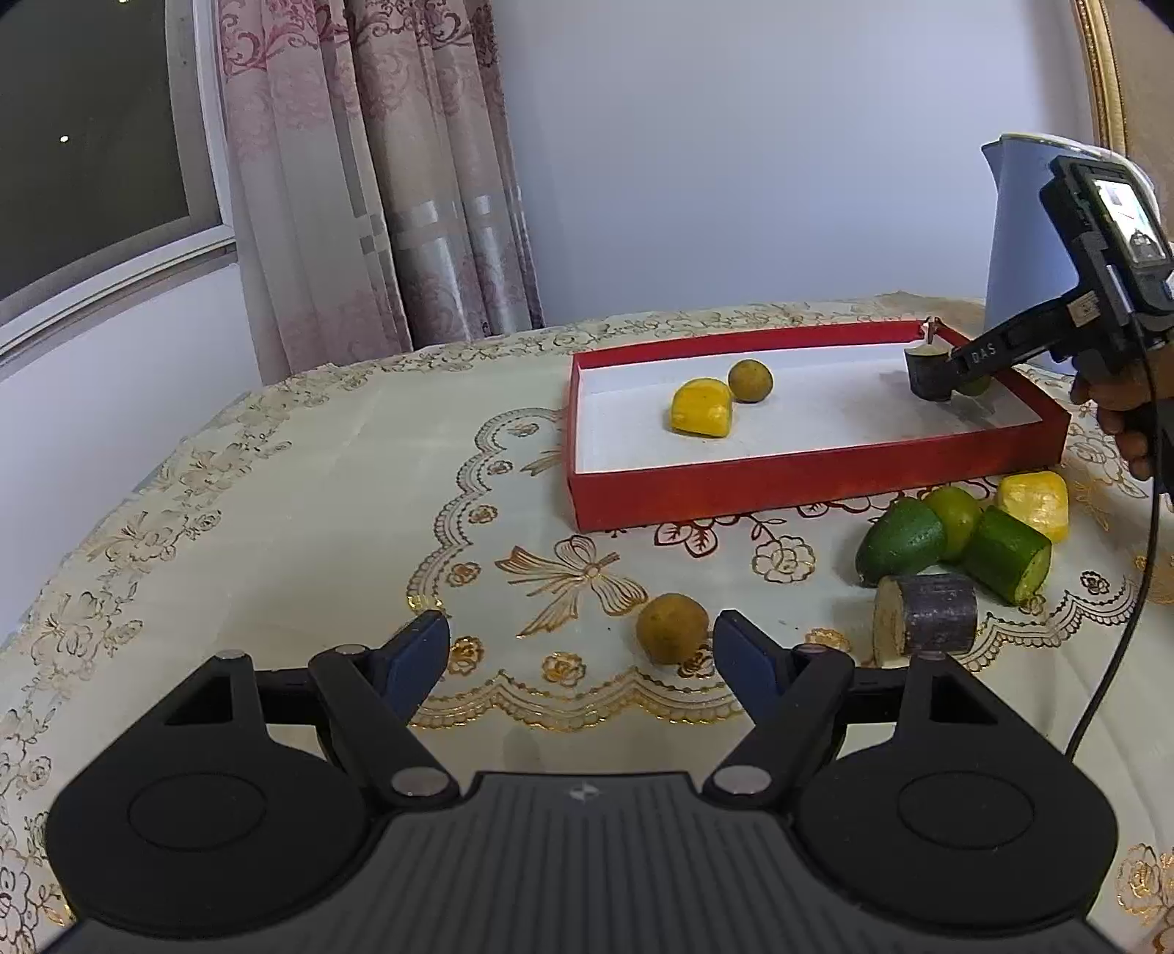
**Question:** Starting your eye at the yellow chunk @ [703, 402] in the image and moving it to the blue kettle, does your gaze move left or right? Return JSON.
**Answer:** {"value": "right"}

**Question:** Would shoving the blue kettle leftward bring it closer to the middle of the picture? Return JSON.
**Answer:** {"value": "yes"}

